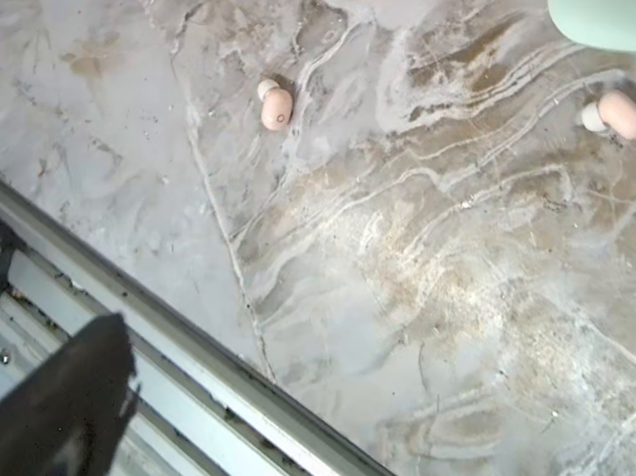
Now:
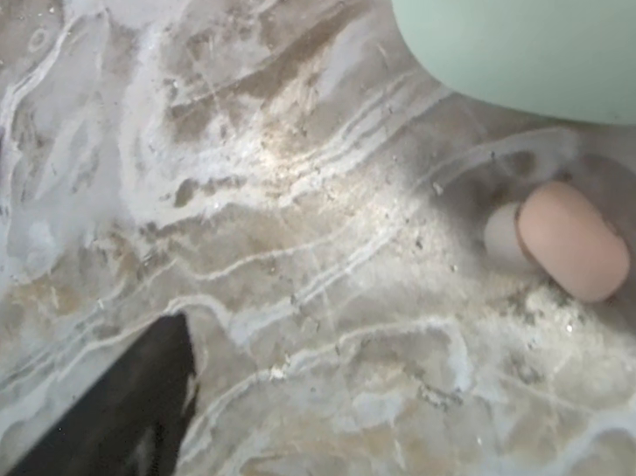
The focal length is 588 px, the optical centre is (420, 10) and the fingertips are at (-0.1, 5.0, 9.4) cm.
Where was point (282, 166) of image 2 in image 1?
[473, 96]
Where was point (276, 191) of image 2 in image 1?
[469, 109]
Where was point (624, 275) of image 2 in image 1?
out of view
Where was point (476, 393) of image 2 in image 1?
[574, 201]
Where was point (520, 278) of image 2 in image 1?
[596, 141]
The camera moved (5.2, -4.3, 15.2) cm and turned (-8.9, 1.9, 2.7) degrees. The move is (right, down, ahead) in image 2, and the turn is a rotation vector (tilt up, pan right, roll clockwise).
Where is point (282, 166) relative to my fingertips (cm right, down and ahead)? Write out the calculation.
In image 1: (473, 96)
Lens distortion: small
Without the rotation = (473, 96) rotated by (8.9, -1.9, -2.7) degrees = (455, 2)
Disparity in x = 455 − 282 = 173 px
Pixels from centre = 455 − 420 = 35 px
Depth = (focal length × move right − pixels from centre × move ahead) ÷ disparity = (588 × 5.2 − 35 × 15.2) ÷ 173 = (3057.6 − 532) ÷ 173 = 2525.6 ÷ 173 = 14.6 cm
Right of the camera ≈ -3.4 cm
Down from the camera ≈ 3.6 cm
Offset = (right, down, depth) − fingertips = (-3.4, 3.6, 14.6) − (-0.1, 5.0, 9.4) = (-3.3, -1.4, 5.2) cm
Would the fingertips close on that exact spot? no
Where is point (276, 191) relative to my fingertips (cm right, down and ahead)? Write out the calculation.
In image 1: (469, 109)
Lens distortion: small
Without the rotation = (469, 109) rotated by (8.9, -1.9, -2.7) degrees = (451, 15)
Disparity in y = 15 − 191 = -176 px
Pixels from centre = 15 − 10 = 5 px
Depth = (focal length × move down − pixels from centre × move ahead) ÷ disparity = (588 × (-4.3) − 5 × 15.2) ÷ (-176) = (-2528.4 − 76) ÷ (-176) = -2604.4 ÷ (-176) = 14.8 cm
Right of the camera ≈ -3.6 cm
Down from the camera ≈ 4.3 cm
Offset = (right, down, depth) − fingertips = (-3.6, 4.3, 14.8) − (-0.1, 5.0, 9.4) = (-3.5, -0.7, 5.4) cm
Would the fingertips close on that exact spot? no
